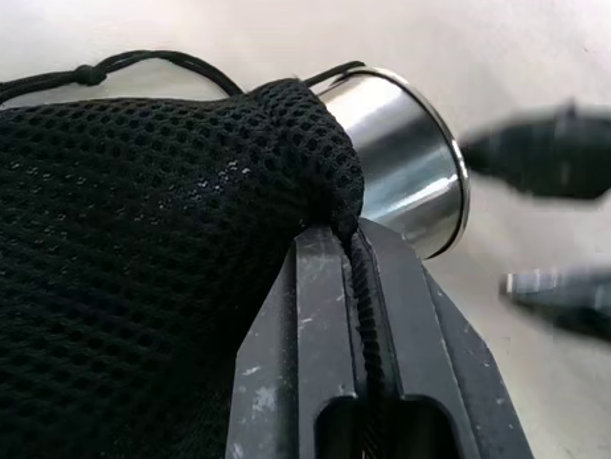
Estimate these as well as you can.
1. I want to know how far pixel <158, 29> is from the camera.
0.17 meters.
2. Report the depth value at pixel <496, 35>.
0.26 meters.
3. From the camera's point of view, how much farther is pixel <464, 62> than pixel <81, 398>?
0.16 meters.
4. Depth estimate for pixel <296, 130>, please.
0.09 meters.
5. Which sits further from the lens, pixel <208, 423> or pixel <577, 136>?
Pixel <577, 136>.
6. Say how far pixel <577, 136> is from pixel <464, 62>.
0.10 meters.
